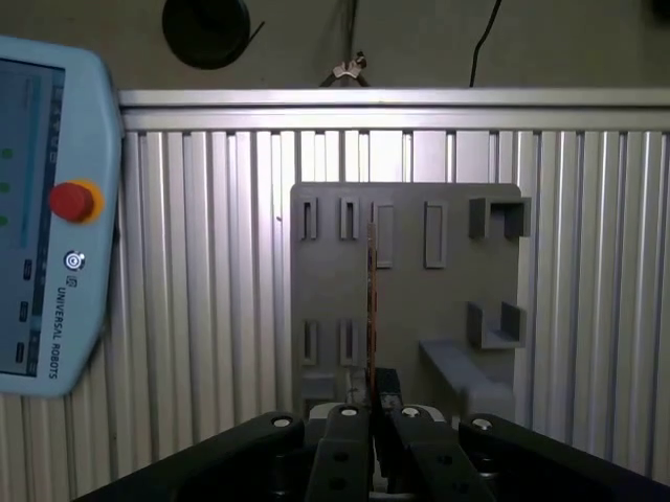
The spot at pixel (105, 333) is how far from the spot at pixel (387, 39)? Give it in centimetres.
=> Approx. 108.9 centimetres
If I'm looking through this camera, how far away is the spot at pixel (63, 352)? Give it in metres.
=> Approx. 0.346 metres
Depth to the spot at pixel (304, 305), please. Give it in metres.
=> Approx. 0.373 metres
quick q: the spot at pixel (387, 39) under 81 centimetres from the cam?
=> No
